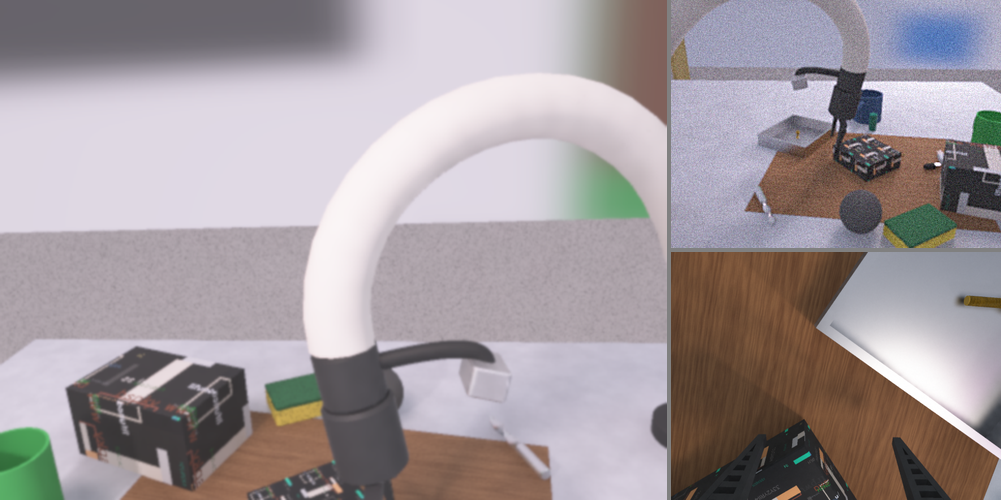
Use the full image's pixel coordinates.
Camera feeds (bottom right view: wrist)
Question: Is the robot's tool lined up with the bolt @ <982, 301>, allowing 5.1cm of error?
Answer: No.

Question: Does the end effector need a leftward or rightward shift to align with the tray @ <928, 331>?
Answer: right

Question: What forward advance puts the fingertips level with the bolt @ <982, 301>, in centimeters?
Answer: 4.2

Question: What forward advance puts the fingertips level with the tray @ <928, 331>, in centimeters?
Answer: 4.2

